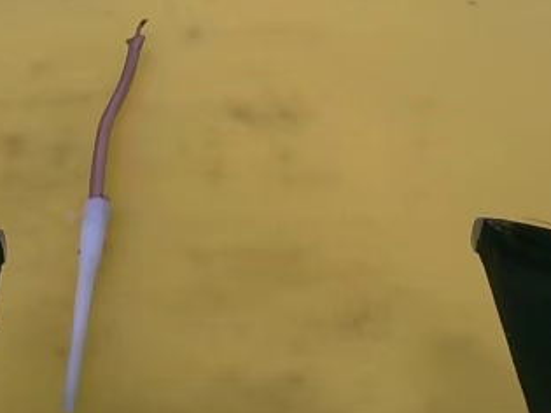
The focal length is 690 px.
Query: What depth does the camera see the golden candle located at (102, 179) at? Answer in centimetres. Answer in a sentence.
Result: The depth of the golden candle located at (102, 179) is 15.3 centimetres.
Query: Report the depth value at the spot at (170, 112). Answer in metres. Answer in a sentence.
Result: Measured from the camera, the spot at (170, 112) is 0.170 metres away.
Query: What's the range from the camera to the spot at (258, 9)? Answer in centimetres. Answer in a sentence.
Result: The distance between the lens and the spot at (258, 9) is 19.6 centimetres.
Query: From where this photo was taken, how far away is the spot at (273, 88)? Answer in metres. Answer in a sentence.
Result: The spot at (273, 88) sits 0.181 metres from the camera.
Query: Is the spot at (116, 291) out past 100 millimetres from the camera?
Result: yes
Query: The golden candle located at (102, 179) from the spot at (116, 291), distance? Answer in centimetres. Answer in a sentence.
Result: The golden candle located at (102, 179) and the spot at (116, 291) sit about 2.7 centimetres from each other.
